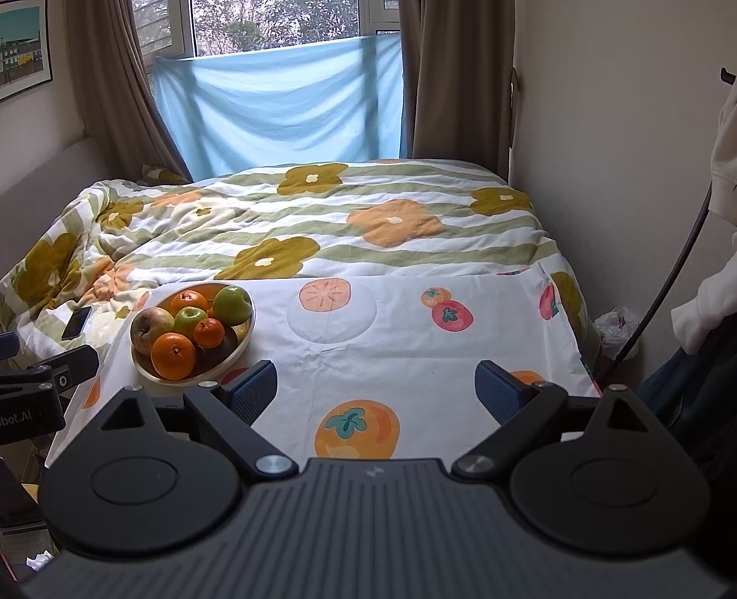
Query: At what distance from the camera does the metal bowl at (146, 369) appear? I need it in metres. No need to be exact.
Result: 0.38 metres.
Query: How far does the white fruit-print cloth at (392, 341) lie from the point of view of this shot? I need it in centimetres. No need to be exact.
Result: 45 centimetres.
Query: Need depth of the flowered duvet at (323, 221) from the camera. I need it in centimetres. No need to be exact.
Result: 105 centimetres.
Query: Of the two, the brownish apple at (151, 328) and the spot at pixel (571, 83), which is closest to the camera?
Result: The brownish apple at (151, 328).
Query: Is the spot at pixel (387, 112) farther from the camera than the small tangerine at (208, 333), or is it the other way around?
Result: The spot at pixel (387, 112).
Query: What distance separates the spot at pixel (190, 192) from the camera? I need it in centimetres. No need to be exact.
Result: 127 centimetres.
